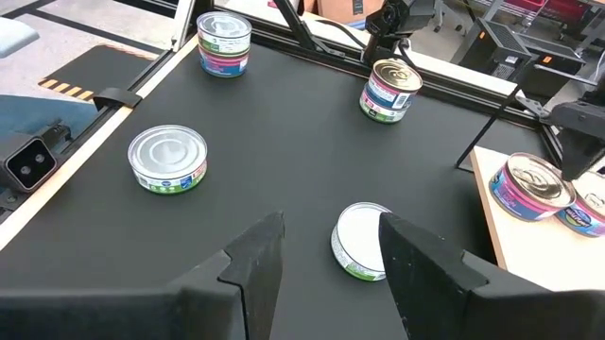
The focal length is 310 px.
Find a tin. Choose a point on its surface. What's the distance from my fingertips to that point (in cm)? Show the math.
Where the fingertips would meet: pixel (336, 223), depth: about 10.9 cm
Tin: pixel (168, 149), depth: about 35.8 cm
Ahead = object depth - fingertip depth = 35.8 - 10.9 = 24.9 cm
Right of the fingertips: about -17.2 cm
Down from the fingertips: about -4.4 cm
Total distance = sqrt(ahead^2 + right^2 + down^2) = sqrt(24.9^2 + (-17.2)^2 + (-4.4)^2) = 30.6 cm
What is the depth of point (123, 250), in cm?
30.4
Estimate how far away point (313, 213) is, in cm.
38.2
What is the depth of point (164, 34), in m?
2.020
